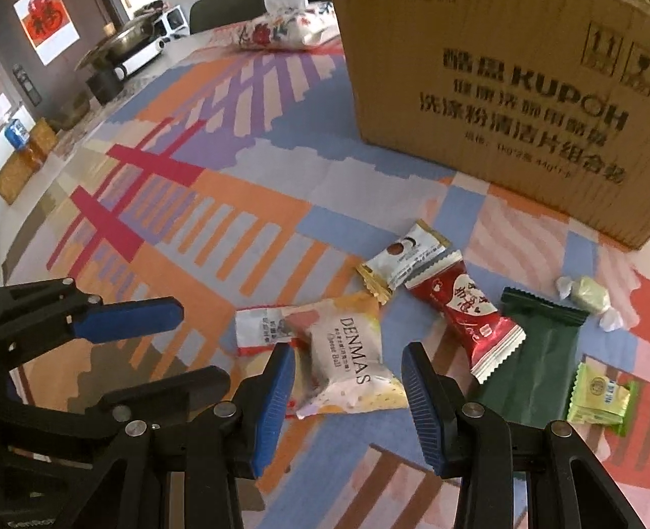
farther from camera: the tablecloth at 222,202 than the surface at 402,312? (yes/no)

Yes

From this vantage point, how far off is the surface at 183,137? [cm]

Approx. 31.7 cm

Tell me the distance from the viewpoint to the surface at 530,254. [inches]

Approx. 6.2 in

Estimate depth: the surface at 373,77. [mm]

Approx. 170 mm

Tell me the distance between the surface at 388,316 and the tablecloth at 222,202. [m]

Approx. 0.157 m

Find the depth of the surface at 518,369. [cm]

Approx. 11.9 cm

